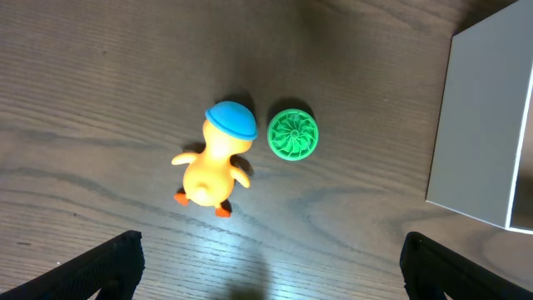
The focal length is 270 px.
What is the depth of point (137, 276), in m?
0.093
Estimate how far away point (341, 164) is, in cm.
29.9
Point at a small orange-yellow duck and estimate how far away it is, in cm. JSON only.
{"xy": [211, 175], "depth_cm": 25.4}
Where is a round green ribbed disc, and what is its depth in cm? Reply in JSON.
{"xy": [293, 128], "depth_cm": 26.9}
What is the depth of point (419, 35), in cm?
29.7
